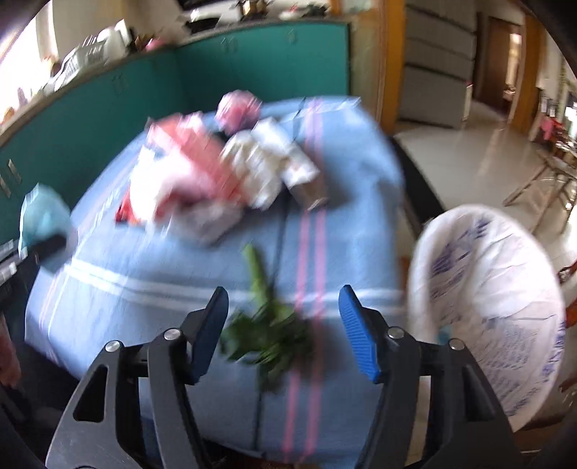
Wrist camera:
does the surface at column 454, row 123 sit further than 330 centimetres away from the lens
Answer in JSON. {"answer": false}
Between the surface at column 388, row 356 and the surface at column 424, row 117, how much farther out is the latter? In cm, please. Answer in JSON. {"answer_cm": 131.1}
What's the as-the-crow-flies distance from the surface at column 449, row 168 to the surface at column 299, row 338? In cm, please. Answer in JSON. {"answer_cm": 142.7}
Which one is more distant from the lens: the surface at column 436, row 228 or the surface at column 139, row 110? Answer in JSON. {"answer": "surface at column 139, row 110"}
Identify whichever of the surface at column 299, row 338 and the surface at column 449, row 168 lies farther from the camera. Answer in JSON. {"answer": "surface at column 449, row 168"}
